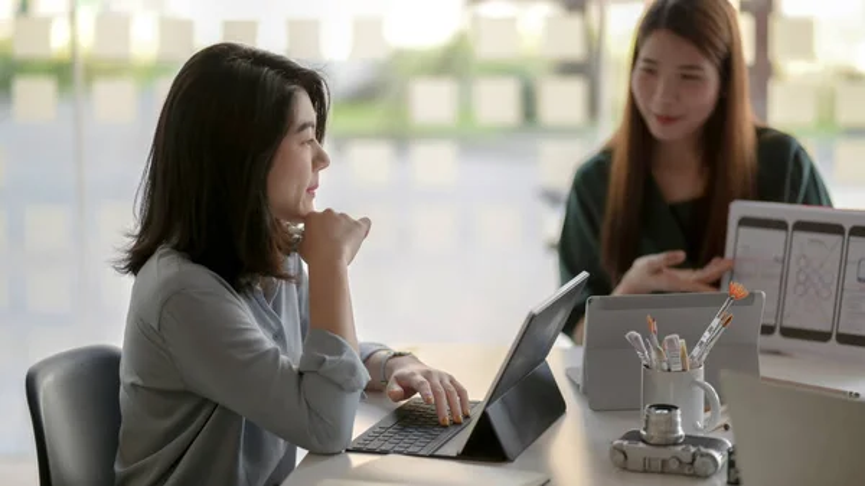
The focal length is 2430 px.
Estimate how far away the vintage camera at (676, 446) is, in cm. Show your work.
Endpoints: (613, 441), (728, 450)
True span: about 15.7 cm
Apparent span = sqrt((728 - 613)^2 + (450 - 441)^2) = 115 px
Distance = focal length * true span / apparent span = 2430 * 15.7 / 115 = 331.7 cm
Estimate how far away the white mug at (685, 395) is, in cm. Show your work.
Endpoints: (640, 399), (719, 399)
True span: about 11.1 cm
Apparent span = 719 - 640 = 79 px
Distance = focal length * true span / apparent span = 2430 * 11.1 / 79 = 341.4 cm
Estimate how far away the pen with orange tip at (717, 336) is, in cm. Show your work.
Endpoints: (731, 313), (697, 363)
True span: about 8.6 cm
Apparent span = sqrt((731 - 697)^2 + (363 - 313)^2) = 60 px
Distance = focal length * true span / apparent span = 2430 * 8.6 / 60 = 348.3 cm
